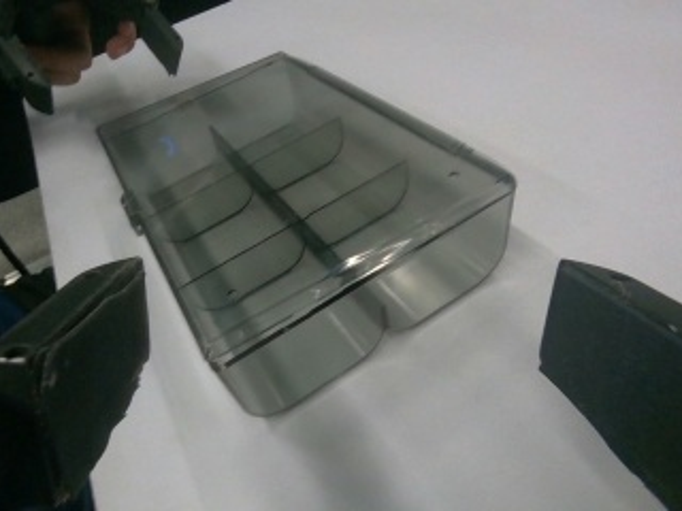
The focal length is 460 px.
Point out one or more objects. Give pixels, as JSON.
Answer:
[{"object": "box", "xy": [299, 211]}]

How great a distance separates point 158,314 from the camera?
0.22 m

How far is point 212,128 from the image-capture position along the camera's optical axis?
0.937 feet

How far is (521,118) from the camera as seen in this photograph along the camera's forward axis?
0.28m

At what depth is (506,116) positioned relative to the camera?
0.921 feet

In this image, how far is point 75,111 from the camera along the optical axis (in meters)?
0.40

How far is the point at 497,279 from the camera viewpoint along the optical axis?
20.1cm

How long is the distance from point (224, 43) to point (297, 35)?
7.4 centimetres

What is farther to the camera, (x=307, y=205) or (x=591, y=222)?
(x=307, y=205)

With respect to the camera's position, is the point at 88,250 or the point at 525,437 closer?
the point at 525,437

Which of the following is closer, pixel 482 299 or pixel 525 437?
pixel 525 437

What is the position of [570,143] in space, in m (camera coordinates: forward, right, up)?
(0.254, 0.119, 0.059)

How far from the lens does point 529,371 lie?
171 mm

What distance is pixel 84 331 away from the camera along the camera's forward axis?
63 mm

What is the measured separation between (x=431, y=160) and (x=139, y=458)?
0.555 ft

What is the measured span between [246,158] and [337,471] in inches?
8.13

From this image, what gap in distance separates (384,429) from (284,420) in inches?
1.46

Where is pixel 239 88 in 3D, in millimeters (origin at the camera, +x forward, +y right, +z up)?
(279, -62, 103)
